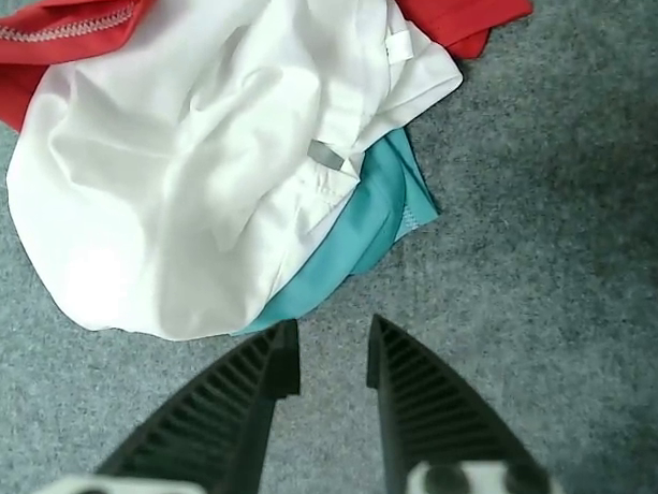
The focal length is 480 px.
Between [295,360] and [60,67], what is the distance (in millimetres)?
157

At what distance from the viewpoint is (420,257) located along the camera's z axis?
273 mm

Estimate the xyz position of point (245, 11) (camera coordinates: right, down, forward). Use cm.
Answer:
(-3.6, -10.2, 21.1)

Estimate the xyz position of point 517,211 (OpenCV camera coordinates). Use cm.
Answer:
(10.1, -1.9, 26.1)

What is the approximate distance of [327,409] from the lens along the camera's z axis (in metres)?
0.28

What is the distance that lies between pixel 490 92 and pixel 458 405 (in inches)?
8.52

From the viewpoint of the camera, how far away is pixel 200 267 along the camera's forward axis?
0.22m

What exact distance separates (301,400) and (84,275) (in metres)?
0.14

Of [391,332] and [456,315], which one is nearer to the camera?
[391,332]

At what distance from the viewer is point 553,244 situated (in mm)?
256

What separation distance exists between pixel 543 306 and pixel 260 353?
0.623 feet

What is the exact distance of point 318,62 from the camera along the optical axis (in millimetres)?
231

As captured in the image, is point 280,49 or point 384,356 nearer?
point 384,356

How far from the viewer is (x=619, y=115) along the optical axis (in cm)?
25.1

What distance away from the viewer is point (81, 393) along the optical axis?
333 millimetres

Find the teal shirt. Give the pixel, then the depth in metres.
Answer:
(371, 220), 0.253 metres

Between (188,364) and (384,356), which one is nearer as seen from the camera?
(384,356)

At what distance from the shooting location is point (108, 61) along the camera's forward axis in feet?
0.64
